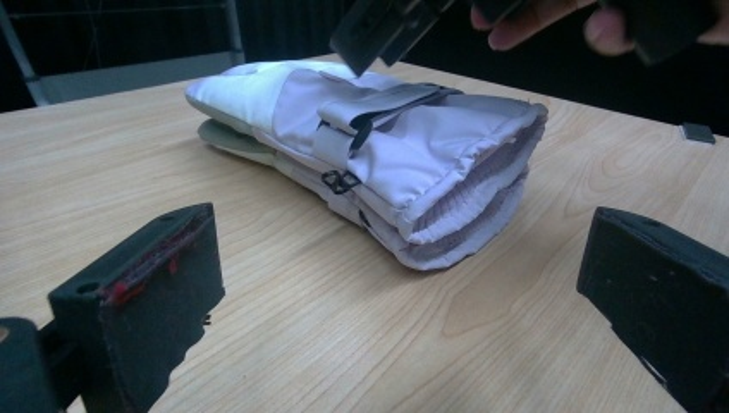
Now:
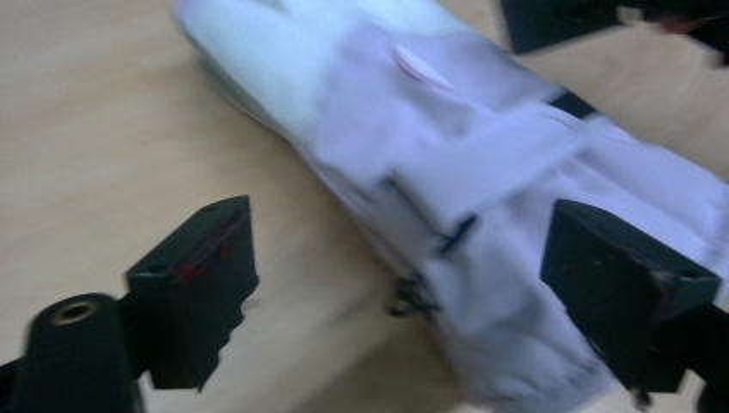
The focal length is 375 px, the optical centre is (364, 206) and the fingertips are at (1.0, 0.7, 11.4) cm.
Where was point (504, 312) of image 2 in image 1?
[392, 160]
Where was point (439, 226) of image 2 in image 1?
[348, 127]
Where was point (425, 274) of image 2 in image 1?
[349, 167]
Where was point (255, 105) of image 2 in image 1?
[237, 121]
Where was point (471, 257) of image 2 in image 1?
[371, 141]
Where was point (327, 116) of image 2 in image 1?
[283, 110]
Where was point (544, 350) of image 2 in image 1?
[418, 173]
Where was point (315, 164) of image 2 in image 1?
[276, 140]
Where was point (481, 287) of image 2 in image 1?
[378, 154]
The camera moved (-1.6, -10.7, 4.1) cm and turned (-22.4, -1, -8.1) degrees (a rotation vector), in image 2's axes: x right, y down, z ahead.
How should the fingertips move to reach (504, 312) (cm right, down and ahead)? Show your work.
Same point in image 1: (392, 160)
Lens distortion: small
Without the rotation = (392, 160) rotated by (22.4, 1, 8.1) degrees = (421, 1)
Parallax in y = 1 - 312 = -311 px
Pixels from centre = 1 - 206 = -205 px
Depth = (focal length * move down - pixels from centre * move ahead) / parallax = (375 * (-10.7) - (-205) * 4.1) / (-311) = (-4012.5 - (-840.5)) / (-311) = -3172 / (-311) = 10.2 cm
Right of the camera = (x - centre x) * depth / focal length = (504 - 364) * 10.2 / 375 = 3.8 cm
Down from the camera = (y - centre y) * depth / focal length = (312 - 206) * 10.2 / 375 = 2.9 cm
From the fingertips = (right, down, depth) - fingertips = (3.8, 2.9, 10.2) - (1.0, 0.7, 11.4) = (2.8, 2.2, -1.2) cm
Between the fingers? maybe
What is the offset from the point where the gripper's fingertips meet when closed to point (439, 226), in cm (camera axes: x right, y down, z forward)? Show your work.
Same point in image 1: (348, 127)
Lens distortion: small
Without the rotation = (348, 127) rotated by (22.4, 1, 8.1) degrees = (377, -51)
Parallax in y = -51 - 226 = -277 px
Pixels from centre = -51 - 206 = -257 px
Depth = (focal length * move down - pixels from centre * move ahead) / parallax = (375 * (-10.7) - (-257) * 4.1) / (-277) = (-4012.5 - (-1053.7)) / (-277) = -2958.8 / (-277) = 10.7 cm
Right of the camera = (x - centre x) * depth / focal length = (439 - 364) * 10.7 / 375 = 2.1 cm
Down from the camera = (y - centre y) * depth / focal length = (226 - 206) * 10.7 / 375 = 0.6 cm
From the fingertips = (right, down, depth) - fingertips = (2.1, 0.6, 10.7) - (1.0, 0.7, 11.4) = (1.1, -0.1, -0.7) cm
Between the fingers? yes
